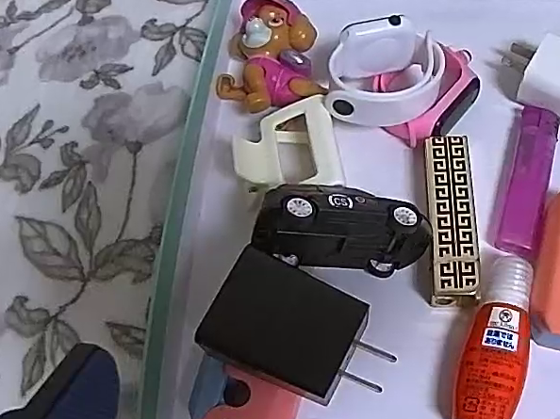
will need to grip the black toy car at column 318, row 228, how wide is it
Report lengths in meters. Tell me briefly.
0.033 metres wide.
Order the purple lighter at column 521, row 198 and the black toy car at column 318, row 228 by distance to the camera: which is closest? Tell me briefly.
The black toy car, I think.
